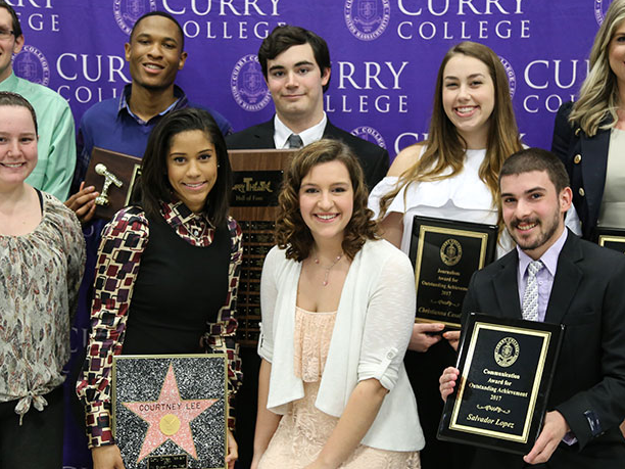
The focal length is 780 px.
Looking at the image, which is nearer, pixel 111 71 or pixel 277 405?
pixel 277 405

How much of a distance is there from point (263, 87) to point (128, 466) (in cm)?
216

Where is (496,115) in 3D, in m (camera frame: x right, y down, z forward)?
(0.73, -0.47, 3.06)

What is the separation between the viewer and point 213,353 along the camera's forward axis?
9.58 feet

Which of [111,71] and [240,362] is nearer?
[240,362]

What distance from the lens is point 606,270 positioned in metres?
2.38

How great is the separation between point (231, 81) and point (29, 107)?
4.87 feet

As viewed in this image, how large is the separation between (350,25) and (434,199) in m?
1.41

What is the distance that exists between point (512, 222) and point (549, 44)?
1747 millimetres

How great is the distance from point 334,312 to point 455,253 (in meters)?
0.52

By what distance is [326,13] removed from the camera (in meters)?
4.00

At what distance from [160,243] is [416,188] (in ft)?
3.30

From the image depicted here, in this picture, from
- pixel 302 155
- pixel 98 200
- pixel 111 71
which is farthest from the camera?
pixel 111 71

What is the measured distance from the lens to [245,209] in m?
3.20

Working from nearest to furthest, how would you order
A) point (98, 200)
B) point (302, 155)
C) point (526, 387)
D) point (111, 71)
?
point (526, 387) < point (302, 155) < point (98, 200) < point (111, 71)

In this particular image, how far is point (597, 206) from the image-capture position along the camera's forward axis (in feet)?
9.69

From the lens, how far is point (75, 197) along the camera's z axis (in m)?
3.30

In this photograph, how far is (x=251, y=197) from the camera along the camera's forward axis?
319cm

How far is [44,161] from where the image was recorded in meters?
3.57

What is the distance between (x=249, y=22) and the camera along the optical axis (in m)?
4.04

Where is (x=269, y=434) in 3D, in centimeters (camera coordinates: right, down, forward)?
(-16, 72, 278)

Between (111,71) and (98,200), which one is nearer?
(98,200)

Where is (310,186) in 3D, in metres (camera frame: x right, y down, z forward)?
(-0.01, -0.16, 2.65)
